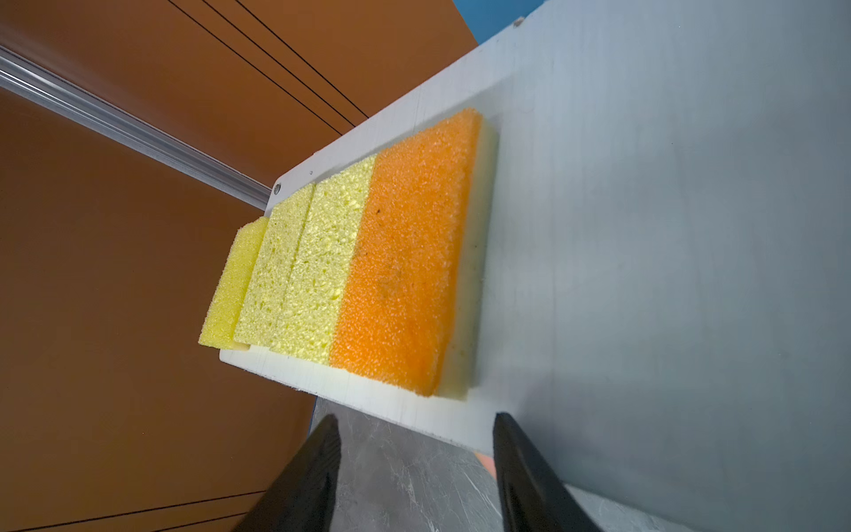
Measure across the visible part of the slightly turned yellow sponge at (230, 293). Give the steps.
True span: about 11.8 cm
Opposite edges: (222, 348), (241, 228)
Span in the image = sqrt((241 - 222)^2 + (348 - 228)^2) = 121 px
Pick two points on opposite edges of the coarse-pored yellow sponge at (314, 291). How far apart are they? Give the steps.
True span: about 11.9 cm
Opposite edges: (299, 357), (343, 170)
Span in the image = sqrt((343 - 299)^2 + (357 - 170)^2) = 192 px
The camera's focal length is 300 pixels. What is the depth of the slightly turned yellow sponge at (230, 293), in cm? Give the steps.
Depth = focal length * true span / span in the image = 300 * 11.8 / 121 = 29.3 cm
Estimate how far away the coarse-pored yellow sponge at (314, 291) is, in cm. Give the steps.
Depth = focal length * true span / span in the image = 300 * 11.9 / 192 = 18.6 cm
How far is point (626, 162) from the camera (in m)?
0.102
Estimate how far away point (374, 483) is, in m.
0.550
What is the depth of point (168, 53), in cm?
43.1
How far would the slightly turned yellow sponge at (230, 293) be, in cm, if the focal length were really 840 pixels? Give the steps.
Depth = focal length * true span / span in the image = 840 * 11.8 / 121 = 81.9 cm
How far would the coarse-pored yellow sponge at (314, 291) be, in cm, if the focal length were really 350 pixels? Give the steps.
Depth = focal length * true span / span in the image = 350 * 11.9 / 192 = 21.7 cm
